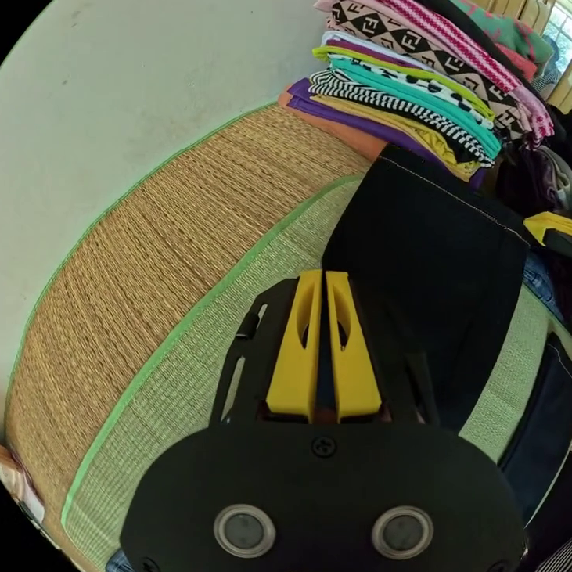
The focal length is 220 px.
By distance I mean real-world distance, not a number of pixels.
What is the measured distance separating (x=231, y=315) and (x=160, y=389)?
0.410 feet

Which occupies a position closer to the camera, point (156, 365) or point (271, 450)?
point (271, 450)

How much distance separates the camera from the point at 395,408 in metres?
0.056

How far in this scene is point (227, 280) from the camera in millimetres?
266

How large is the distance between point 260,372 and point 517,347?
38.2 centimetres

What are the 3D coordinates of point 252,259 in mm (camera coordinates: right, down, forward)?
(-42, -33, 273)

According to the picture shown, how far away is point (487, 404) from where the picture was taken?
185 millimetres

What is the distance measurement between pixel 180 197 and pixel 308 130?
27.2 centimetres

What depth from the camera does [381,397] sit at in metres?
0.061

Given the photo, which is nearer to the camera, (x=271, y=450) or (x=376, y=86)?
(x=271, y=450)

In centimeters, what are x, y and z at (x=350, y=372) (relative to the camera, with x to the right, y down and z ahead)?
(2.1, 3.0, 7.0)

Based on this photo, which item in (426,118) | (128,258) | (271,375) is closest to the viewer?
(271,375)

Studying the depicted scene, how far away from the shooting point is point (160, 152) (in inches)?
14.05

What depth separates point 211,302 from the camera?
25.7 centimetres

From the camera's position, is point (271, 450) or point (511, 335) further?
point (511, 335)

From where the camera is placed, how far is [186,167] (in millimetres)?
343

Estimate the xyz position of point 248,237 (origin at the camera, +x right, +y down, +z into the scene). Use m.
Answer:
(-0.050, -0.063, 0.285)

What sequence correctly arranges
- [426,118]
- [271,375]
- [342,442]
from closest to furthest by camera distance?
[342,442] → [271,375] → [426,118]

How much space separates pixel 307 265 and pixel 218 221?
14.2 centimetres

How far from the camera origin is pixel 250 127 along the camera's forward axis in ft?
1.252

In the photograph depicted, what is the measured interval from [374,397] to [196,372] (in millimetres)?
223

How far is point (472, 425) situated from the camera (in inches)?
7.09

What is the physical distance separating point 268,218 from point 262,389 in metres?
0.258
